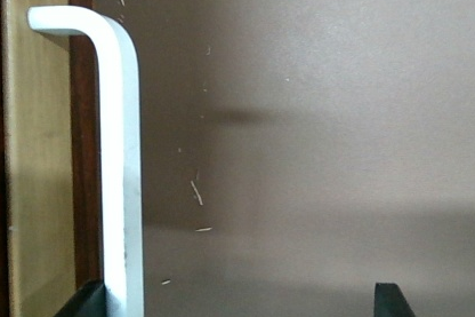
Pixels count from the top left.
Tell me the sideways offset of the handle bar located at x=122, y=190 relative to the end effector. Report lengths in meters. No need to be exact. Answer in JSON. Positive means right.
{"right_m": -0.03}
